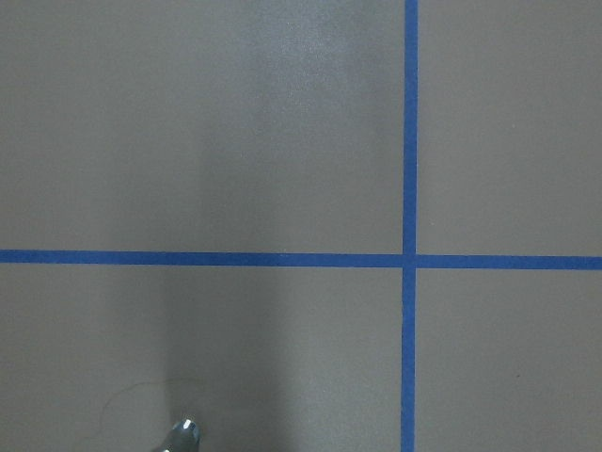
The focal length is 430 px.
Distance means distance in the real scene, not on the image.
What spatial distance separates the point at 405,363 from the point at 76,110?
0.32 m

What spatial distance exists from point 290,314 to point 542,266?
0.636 feet

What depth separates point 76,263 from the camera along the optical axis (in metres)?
0.33

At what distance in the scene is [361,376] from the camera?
1.072 ft

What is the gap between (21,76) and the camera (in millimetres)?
334

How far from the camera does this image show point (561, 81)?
1.084 feet

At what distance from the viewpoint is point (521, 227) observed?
328 mm

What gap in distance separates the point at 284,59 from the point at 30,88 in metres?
0.20

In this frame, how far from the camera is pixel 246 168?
0.33 metres

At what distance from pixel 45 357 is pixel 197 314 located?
0.393ft

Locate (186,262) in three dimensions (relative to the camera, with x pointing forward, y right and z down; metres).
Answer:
(0.330, -0.087, 0.029)

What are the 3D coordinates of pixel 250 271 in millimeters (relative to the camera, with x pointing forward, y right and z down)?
(329, -38, 36)

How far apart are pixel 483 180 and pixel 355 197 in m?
0.10

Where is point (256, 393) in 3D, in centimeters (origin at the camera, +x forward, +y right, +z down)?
(32.7, -3.4, 12.7)

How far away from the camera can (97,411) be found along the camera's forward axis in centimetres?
32.8

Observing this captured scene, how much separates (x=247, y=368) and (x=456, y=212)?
0.20 m

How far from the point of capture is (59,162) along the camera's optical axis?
0.33 meters

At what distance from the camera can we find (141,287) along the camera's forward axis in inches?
12.98
